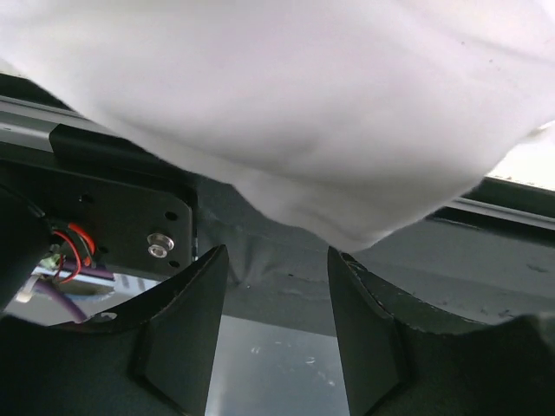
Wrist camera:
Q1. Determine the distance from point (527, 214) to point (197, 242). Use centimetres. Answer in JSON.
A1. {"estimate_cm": 16.0}

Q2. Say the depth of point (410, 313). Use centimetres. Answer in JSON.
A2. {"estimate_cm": 7.6}

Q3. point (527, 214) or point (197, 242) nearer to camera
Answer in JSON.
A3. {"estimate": "point (527, 214)"}

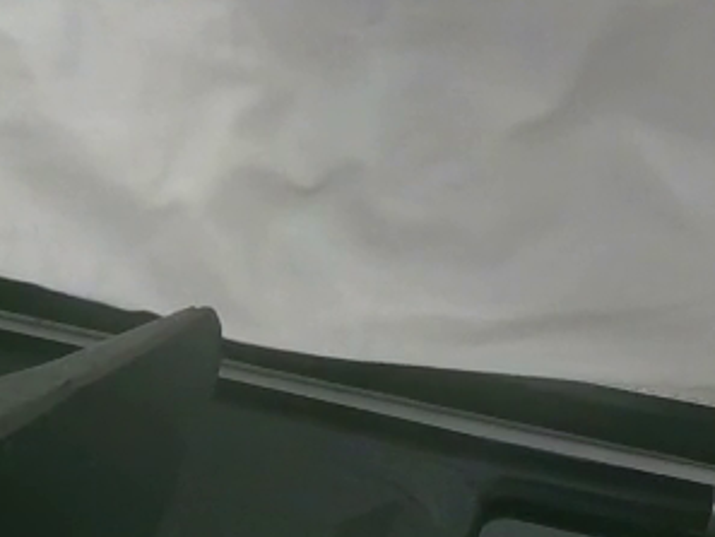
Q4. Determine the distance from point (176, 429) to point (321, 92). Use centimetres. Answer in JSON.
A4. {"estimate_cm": 11.4}

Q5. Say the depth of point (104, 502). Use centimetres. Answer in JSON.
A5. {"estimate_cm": 11.3}

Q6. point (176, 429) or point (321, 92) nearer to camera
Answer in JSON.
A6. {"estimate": "point (176, 429)"}

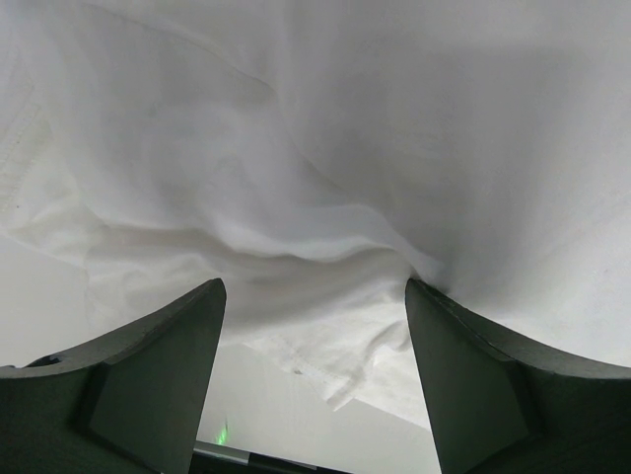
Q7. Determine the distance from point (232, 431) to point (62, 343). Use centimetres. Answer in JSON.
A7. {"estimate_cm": 15.0}

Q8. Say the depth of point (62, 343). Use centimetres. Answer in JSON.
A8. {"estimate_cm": 26.4}

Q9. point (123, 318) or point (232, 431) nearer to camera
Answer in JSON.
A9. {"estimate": "point (123, 318)"}

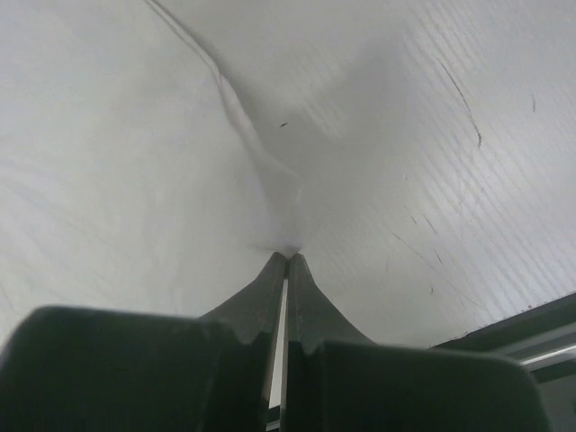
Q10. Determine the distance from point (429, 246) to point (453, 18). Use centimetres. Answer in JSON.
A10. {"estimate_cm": 12.2}

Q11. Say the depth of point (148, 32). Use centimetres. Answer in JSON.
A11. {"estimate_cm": 19.6}

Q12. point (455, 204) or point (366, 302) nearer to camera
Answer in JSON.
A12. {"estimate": "point (455, 204)"}

